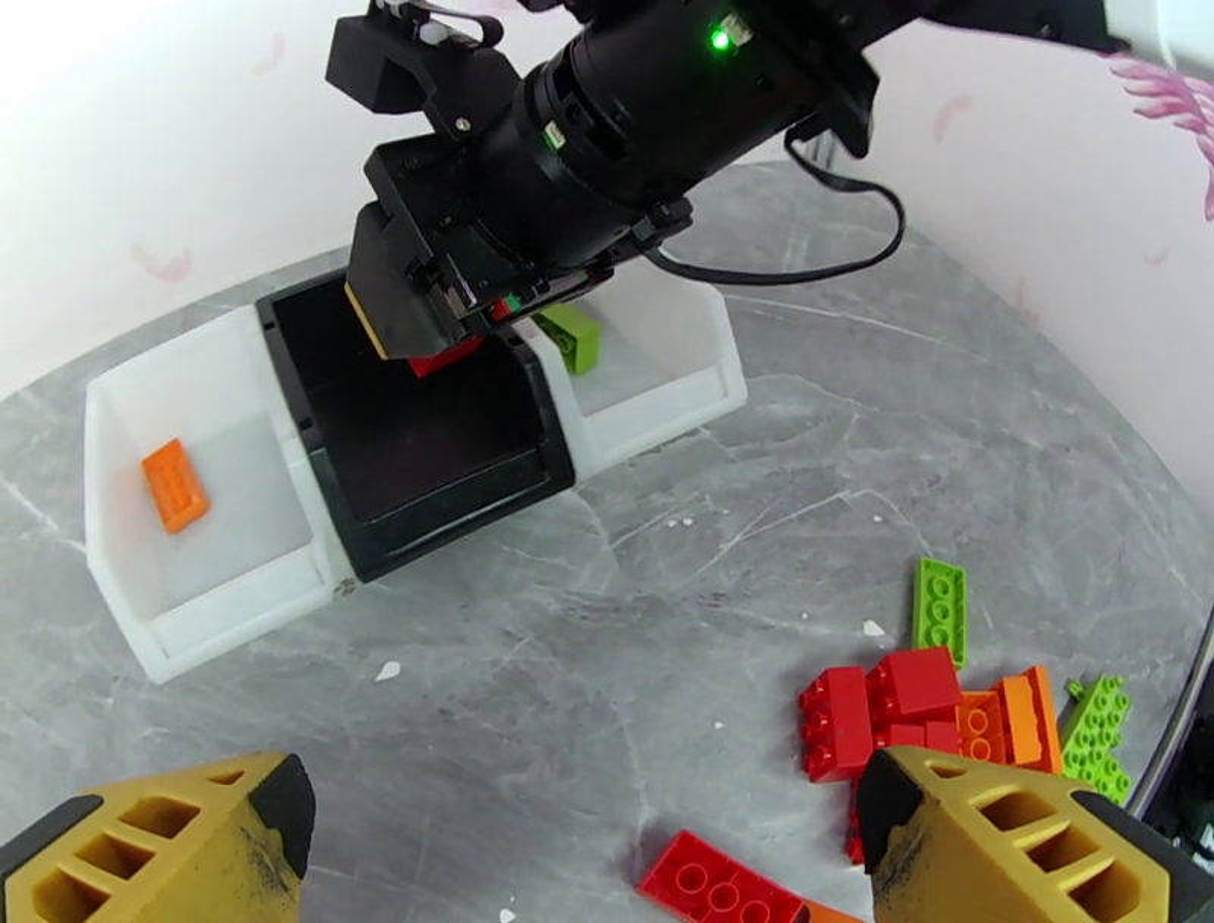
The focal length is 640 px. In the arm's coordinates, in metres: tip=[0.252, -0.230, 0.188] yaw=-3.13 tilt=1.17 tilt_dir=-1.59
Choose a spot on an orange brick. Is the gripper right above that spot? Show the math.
Orange brick: at (179, 495)
Going straight down, the gripper lands at: (562, 869)
Error right in the image ≈ -0.232 m
Error up in the image ≈ 0.177 m
Image right, in the arm's axes = (cos(yaw), sin(yaw)) = (cos(-3.13), sin(-3.13)) = (-1.000, -0.012)
Image up, in the arm's axes = (-sin(yaw), cos(yaw)) = (0.012, -1.000)
Move = error right × image right + error up × image up = -0.232 × (-1.000, -0.012) + 0.177 × (0.012, -1.000) = (0.234, -0.174) m
New position = tip + move = (0.252, -0.230) + (0.234, -0.174) = (0.486, -0.404) m
Length of the move = √(0.234² + (-0.174)²) = 0.292 m
Lined up (within 0.02 m)? 0.292 ≥ 0.02, so no
